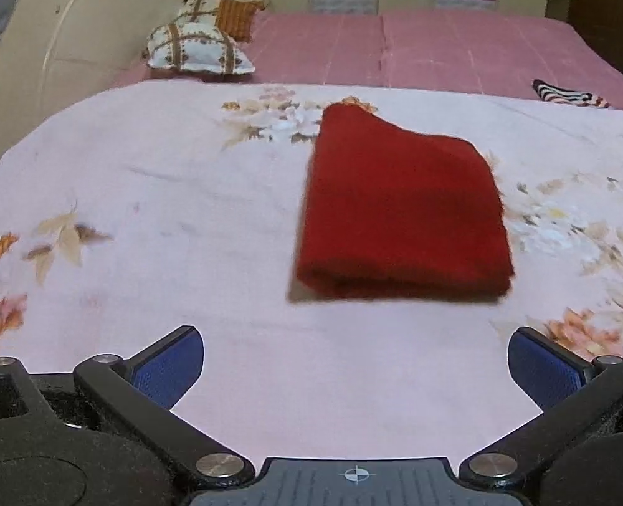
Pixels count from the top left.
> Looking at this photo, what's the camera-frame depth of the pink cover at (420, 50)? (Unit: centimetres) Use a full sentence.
The pink cover at (420, 50) has a depth from the camera of 147.5 centimetres.
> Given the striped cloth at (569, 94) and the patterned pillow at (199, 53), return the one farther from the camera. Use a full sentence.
For the striped cloth at (569, 94) versus the patterned pillow at (199, 53), the deeper object is the patterned pillow.
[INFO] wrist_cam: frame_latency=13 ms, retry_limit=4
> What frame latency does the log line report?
The log line reports a frame latency of 13 ms.
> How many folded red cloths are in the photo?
One.
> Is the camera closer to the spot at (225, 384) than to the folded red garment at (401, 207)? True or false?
true
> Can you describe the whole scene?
A folded red cloth lies on a pale sheet with a floral print, in front of an open gripper with dark blue pads. Behind it is a pink covered surface with patterned pillows on the left and a small black and white striped item on the right.
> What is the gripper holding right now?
Nothing, it is empty.
